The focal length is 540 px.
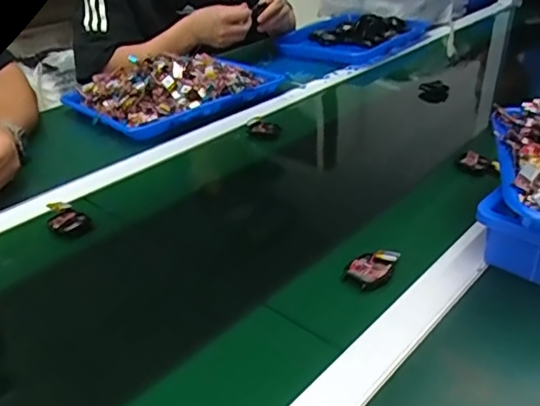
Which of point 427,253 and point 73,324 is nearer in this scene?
point 427,253

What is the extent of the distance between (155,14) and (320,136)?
4.551 ft

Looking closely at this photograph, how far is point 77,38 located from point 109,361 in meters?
0.763

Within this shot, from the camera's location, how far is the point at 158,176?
139.5cm

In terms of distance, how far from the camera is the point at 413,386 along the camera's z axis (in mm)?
406

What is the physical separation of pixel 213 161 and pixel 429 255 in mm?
691

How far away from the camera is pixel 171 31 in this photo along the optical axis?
1.096 meters

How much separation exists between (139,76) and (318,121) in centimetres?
158.2

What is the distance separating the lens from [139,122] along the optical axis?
824mm

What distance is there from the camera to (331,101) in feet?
7.665

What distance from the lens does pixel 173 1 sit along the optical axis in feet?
4.105

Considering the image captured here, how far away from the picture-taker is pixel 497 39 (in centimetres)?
172.7

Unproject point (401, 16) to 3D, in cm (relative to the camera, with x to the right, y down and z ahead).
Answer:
(31.7, -45.0, 131.7)

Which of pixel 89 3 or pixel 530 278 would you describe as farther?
pixel 89 3

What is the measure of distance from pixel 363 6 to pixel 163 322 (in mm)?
931

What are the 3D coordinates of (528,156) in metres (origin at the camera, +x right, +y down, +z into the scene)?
(0.243, -0.044, 0.512)

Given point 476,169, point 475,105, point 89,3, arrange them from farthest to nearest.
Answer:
point 475,105
point 89,3
point 476,169

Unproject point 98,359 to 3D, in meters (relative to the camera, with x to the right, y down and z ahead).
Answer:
(-0.419, 0.384, 1.331)

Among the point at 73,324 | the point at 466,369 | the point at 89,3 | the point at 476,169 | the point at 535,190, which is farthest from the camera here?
the point at 73,324

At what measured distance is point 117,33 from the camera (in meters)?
1.141

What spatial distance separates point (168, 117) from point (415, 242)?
42.2 centimetres

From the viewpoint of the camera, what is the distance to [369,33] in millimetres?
1213
